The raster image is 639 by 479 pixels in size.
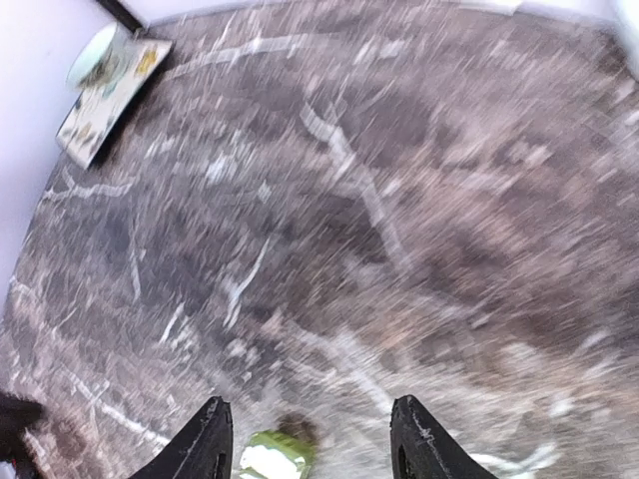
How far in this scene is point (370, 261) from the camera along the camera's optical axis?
0.725ft

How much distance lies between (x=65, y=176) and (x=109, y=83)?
0.527 feet

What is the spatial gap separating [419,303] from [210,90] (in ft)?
1.00

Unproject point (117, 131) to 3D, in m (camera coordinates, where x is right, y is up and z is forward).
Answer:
(-0.262, 0.149, 0.399)

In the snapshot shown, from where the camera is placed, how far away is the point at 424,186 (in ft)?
0.73

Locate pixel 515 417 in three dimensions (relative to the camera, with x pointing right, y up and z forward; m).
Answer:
(0.121, -0.104, 0.158)

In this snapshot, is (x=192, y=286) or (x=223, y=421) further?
(x=192, y=286)

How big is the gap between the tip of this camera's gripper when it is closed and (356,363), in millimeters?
118

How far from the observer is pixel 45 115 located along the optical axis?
0.46 meters

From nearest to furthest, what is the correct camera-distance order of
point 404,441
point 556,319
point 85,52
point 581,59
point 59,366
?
point 404,441 < point 556,319 < point 581,59 < point 59,366 < point 85,52

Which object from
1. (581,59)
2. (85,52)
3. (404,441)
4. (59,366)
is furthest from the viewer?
(85,52)

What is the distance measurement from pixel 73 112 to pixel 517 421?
0.70 m

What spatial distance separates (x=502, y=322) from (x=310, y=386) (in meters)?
0.13

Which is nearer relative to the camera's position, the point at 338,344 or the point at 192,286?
the point at 338,344

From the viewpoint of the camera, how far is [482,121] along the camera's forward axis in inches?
8.57

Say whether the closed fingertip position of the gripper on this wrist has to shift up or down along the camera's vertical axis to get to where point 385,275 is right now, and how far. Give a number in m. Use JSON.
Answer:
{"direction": "up", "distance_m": 0.029}

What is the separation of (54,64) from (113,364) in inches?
21.27

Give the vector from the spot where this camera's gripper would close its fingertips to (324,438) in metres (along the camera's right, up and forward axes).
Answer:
(0.009, -0.076, 0.103)

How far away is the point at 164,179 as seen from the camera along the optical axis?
12.77 inches

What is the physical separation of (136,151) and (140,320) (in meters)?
0.20

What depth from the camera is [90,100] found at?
0.46 meters

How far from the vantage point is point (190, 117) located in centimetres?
33.9

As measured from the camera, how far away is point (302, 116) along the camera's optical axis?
0.28 metres

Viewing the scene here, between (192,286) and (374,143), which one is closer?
(374,143)

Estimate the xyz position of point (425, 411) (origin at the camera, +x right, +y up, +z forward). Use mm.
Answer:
(30, -45, 79)

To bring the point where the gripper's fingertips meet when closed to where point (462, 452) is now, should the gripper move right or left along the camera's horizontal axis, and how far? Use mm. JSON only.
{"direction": "right", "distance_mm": 33}

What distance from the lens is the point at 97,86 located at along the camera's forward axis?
420mm
